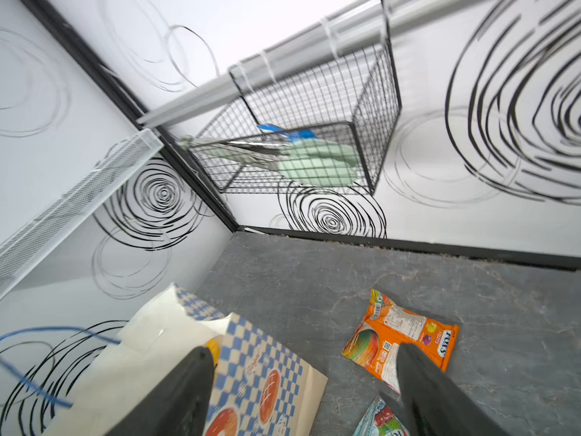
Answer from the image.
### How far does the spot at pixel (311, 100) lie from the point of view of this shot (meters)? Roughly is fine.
0.39 meters from the camera.

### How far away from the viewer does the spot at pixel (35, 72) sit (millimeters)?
I'd say 559 millimeters.

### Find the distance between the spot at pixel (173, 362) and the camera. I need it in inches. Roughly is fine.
Close to 15 inches.

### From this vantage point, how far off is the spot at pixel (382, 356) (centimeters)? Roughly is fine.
Close to 39 centimeters.

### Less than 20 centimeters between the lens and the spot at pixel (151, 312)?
No

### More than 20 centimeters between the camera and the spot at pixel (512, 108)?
Yes

